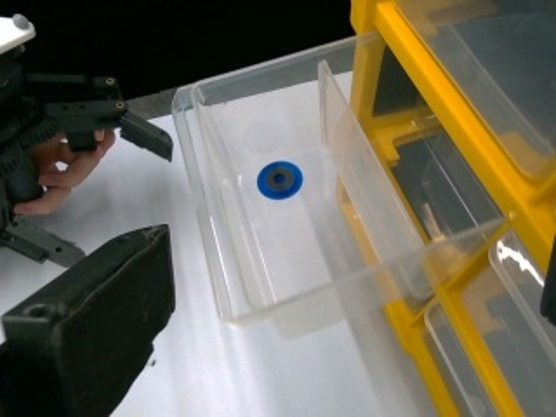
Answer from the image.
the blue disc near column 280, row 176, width Probably around 1.1 inches.
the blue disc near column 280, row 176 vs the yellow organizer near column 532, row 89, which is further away The blue disc, by depth.
